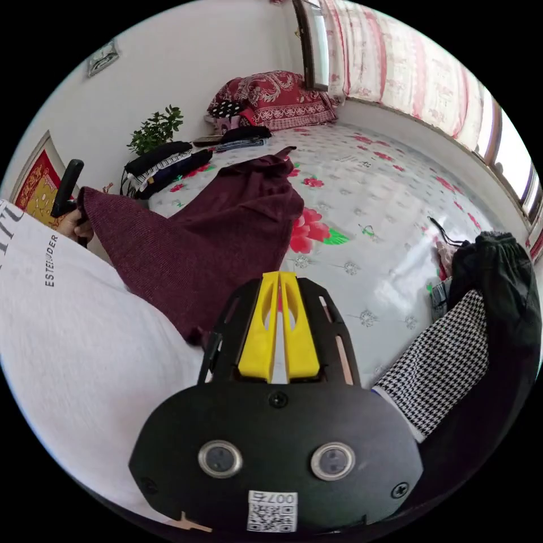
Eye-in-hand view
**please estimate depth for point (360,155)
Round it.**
I'd say 70 cm.

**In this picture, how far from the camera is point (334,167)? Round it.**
I'd say 61 cm.

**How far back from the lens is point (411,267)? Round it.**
I'd estimate 33 cm.

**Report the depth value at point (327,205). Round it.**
I'd say 46 cm.

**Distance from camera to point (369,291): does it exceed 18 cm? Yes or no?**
Yes

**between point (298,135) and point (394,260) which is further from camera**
Looks like point (298,135).

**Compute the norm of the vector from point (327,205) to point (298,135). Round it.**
Best guess: 99 cm.

